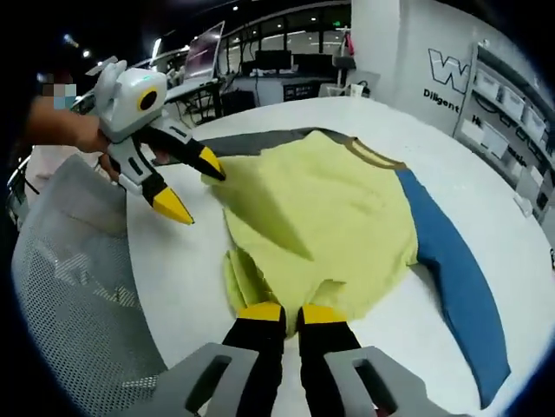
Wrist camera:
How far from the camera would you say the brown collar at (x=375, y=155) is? Approximately 32.8 cm
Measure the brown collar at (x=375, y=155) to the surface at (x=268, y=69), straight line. Approximately 271.8 cm
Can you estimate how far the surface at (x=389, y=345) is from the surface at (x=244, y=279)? Approximately 14.8 cm
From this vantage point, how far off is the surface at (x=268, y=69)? Approximately 206.1 cm
